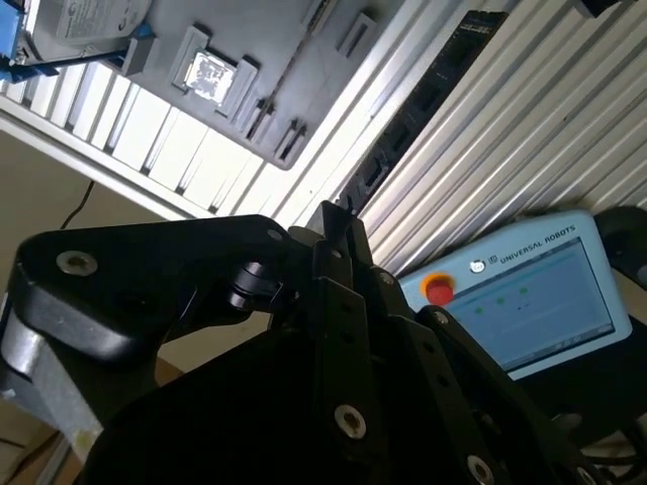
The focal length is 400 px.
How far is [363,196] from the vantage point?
148mm

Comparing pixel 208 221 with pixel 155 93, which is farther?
pixel 155 93

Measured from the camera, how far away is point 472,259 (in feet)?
1.411

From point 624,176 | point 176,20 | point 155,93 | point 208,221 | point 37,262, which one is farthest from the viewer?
point 624,176

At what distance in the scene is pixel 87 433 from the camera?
2.41 inches

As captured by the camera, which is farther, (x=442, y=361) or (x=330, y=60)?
(x=330, y=60)

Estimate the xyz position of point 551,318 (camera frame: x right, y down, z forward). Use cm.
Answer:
(27.5, 9.2, 47.6)

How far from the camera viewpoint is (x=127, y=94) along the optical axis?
0.373 m

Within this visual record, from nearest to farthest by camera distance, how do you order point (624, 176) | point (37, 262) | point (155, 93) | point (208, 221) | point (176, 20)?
1. point (37, 262)
2. point (208, 221)
3. point (176, 20)
4. point (155, 93)
5. point (624, 176)

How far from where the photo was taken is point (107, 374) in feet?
0.218

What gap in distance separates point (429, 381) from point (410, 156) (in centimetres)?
35.5

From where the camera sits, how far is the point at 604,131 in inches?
15.55

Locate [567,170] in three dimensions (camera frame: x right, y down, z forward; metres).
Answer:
(0.255, -0.075, 0.413)

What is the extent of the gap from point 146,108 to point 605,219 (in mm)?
496

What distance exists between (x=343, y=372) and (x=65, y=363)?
0.046 m

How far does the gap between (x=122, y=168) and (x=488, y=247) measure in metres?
0.392

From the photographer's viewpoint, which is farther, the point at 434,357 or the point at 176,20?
the point at 176,20

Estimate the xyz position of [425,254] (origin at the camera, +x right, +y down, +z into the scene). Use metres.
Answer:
(0.119, 0.014, 0.465)

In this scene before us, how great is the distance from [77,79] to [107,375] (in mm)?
396

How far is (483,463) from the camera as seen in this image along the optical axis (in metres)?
0.064

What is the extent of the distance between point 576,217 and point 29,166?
22.84 inches

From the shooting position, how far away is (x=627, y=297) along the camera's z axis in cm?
54.5

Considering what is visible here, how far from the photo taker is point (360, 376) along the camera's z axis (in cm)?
7.3
